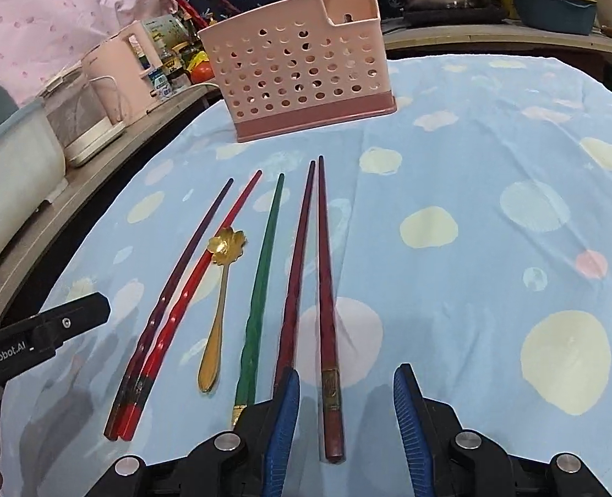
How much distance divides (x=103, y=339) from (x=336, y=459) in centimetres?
19.3

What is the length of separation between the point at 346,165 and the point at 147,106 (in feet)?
2.320

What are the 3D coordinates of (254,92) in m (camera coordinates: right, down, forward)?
(-0.059, -0.172, 0.344)

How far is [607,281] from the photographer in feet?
0.391

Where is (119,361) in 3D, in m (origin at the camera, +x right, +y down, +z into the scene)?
(-0.125, 0.069, 0.191)

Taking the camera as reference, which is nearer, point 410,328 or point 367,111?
point 410,328

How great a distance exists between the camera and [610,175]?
0.169 m

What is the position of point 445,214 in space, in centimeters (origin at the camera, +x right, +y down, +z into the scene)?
(8.2, -2.2, 19.0)

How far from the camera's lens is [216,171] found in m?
0.347

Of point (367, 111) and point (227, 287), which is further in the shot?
point (367, 111)

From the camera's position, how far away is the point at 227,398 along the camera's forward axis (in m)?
0.147

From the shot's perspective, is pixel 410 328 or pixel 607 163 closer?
pixel 410 328

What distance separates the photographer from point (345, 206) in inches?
8.89

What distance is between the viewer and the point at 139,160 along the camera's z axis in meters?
0.533

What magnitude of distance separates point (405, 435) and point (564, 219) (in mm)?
158

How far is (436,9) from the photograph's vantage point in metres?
0.684

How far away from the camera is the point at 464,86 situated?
1.140 ft

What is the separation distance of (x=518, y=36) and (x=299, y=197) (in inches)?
25.23

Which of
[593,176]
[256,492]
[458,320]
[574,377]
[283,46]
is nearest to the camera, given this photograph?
[256,492]

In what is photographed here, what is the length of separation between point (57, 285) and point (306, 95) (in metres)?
0.348

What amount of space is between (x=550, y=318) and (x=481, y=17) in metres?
0.888

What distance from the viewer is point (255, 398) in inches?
5.57

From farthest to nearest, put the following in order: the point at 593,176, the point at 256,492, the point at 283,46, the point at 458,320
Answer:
the point at 283,46 > the point at 593,176 > the point at 458,320 > the point at 256,492
